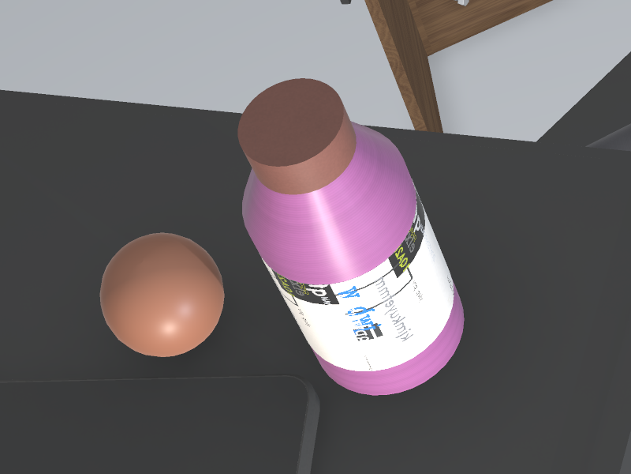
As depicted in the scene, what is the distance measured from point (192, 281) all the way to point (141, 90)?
2082mm

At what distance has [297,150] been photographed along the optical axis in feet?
1.563

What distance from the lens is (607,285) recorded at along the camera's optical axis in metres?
0.553

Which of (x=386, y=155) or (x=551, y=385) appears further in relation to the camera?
(x=551, y=385)

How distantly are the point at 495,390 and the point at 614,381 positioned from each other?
36mm

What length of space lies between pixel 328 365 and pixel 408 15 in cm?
184.2

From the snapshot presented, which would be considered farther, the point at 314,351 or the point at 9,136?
the point at 9,136

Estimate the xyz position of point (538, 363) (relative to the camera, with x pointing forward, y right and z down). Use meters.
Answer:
(0.544, 0.068, 0.038)

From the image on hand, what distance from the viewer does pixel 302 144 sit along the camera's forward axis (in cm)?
47.7

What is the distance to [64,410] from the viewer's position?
0.574 m

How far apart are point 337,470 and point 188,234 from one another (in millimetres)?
112

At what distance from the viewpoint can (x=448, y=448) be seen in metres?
0.536

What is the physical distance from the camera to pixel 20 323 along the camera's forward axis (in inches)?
24.04

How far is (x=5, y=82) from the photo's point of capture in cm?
270.6

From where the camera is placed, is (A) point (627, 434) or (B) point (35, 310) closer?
(A) point (627, 434)

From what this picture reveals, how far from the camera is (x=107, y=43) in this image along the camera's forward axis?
2.692m

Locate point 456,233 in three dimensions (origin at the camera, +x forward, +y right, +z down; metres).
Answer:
(0.580, 0.046, -0.001)
